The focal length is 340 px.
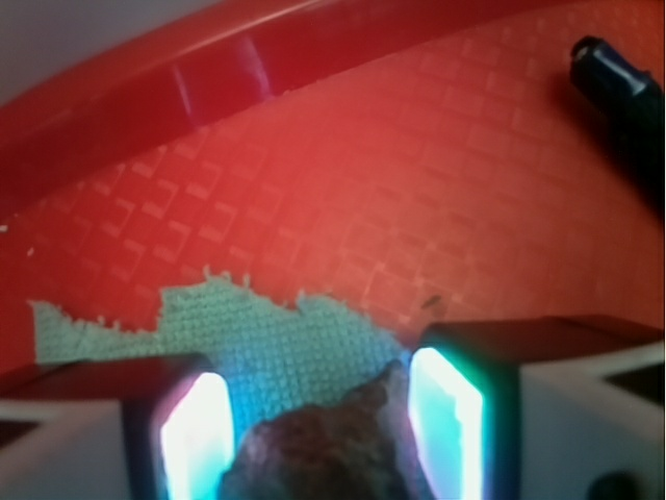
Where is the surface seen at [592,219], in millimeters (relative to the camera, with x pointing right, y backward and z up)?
(62, -73, 8)

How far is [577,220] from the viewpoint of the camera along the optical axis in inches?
2.89

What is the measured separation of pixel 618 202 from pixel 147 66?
0.114 metres

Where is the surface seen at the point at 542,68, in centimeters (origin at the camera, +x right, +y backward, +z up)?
(5.7, -8.1, 4.7)

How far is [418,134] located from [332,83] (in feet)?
0.084

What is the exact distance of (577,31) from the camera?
0.082 metres

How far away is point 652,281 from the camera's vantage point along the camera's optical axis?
69mm

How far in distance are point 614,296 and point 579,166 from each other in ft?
0.100

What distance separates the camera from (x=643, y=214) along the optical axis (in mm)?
72

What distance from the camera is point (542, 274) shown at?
0.072m

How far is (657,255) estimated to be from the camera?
0.070m

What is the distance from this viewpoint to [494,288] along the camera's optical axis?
0.073 meters

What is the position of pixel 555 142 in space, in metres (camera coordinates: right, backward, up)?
(0.057, -0.077, 0.027)

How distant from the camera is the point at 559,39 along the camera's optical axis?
0.082m

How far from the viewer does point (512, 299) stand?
0.072 m
